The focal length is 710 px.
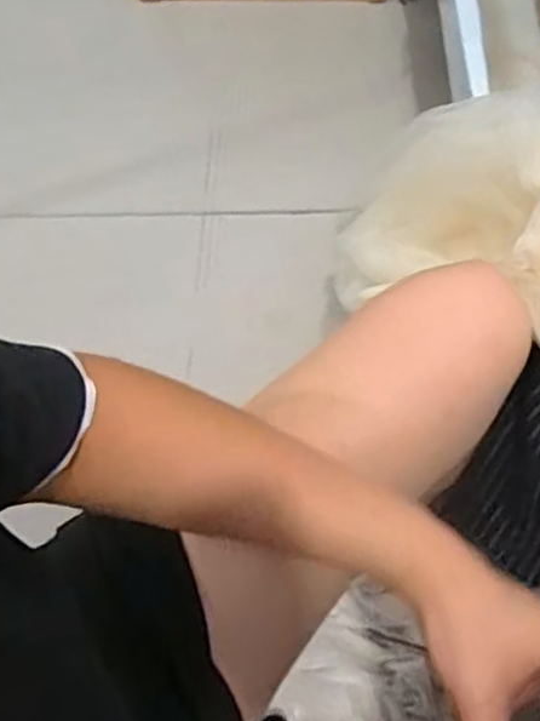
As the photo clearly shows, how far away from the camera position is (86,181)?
1.118m

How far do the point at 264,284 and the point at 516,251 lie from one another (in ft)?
2.280

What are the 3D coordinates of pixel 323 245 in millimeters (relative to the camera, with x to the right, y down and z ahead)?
(88, -187, 1109)

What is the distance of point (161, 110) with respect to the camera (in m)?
1.174

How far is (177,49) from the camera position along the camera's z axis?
4.107 feet

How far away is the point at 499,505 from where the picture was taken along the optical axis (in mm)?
561

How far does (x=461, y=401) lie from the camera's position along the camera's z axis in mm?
459

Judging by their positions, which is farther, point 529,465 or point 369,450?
point 529,465

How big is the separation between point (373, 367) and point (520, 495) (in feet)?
0.603

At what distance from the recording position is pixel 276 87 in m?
1.169

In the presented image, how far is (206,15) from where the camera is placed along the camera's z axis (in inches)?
48.45

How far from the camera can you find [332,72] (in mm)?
1183

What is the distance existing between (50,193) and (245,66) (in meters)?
0.408

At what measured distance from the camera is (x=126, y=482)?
16.12 inches

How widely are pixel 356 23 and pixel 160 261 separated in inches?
21.85

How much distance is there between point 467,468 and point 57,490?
0.322 metres

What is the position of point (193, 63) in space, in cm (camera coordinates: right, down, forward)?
(-13.8, -54.1, 124.7)

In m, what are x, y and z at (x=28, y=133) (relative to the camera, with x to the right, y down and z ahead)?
(-0.380, -0.370, 1.164)

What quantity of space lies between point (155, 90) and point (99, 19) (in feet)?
0.662
